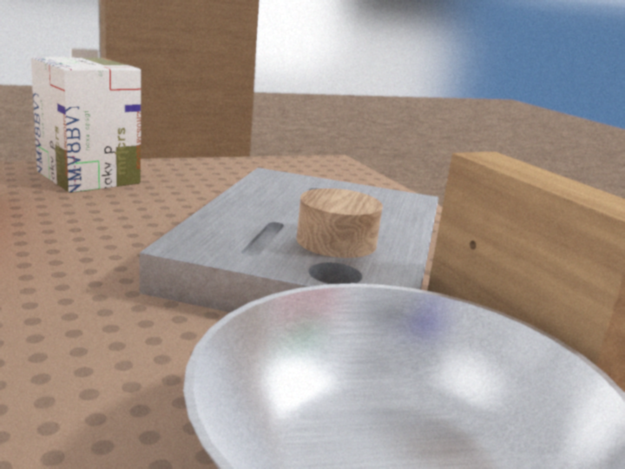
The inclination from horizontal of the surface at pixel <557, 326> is 90 deg.
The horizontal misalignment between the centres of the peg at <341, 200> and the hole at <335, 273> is 1.8 in.
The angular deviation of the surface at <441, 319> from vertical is 32 deg.
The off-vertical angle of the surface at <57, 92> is 0 deg.
